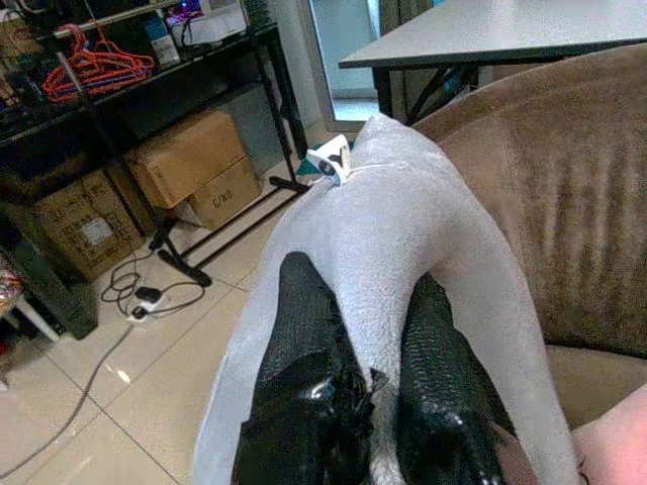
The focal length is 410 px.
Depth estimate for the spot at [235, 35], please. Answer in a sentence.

It's about 1.59 m away.

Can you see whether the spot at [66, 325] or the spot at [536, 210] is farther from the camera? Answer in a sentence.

The spot at [66, 325] is further away.

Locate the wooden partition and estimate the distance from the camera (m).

I can't spot any wooden partition.

